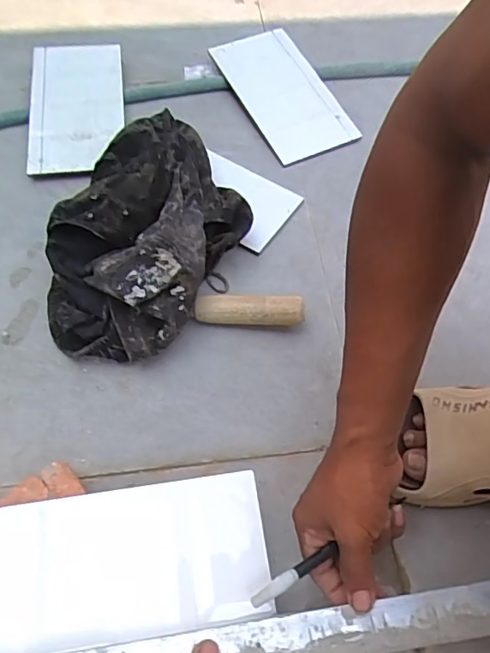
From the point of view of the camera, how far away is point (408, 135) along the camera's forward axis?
0.30m

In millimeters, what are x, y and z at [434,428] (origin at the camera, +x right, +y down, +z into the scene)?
(174, 94, 470)

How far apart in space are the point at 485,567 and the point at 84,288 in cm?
47.0

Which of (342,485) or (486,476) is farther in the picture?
(486,476)

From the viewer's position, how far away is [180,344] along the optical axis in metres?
0.57

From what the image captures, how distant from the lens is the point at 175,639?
1.222ft

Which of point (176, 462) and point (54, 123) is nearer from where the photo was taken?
point (176, 462)

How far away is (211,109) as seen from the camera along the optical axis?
0.75m

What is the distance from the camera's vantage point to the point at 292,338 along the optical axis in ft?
1.91

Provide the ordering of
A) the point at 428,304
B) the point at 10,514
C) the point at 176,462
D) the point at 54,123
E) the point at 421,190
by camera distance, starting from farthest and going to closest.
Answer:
the point at 54,123 → the point at 176,462 → the point at 10,514 → the point at 428,304 → the point at 421,190

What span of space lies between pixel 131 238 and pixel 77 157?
0.19m

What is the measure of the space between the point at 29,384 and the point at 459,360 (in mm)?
470

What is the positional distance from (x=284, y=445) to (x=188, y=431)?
99mm

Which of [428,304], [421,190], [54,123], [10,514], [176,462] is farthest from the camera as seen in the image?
[54,123]

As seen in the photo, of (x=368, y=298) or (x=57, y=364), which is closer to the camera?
(x=368, y=298)

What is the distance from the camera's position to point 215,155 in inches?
27.57

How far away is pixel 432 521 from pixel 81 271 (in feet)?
1.41

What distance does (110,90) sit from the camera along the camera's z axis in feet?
2.34

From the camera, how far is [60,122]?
0.69m

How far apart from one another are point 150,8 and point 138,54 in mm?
159

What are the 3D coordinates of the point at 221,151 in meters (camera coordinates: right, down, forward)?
(-0.033, -0.242, 0.707)

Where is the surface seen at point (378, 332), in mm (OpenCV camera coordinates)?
(93, 4, 356)

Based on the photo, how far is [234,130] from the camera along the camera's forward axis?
72.9cm
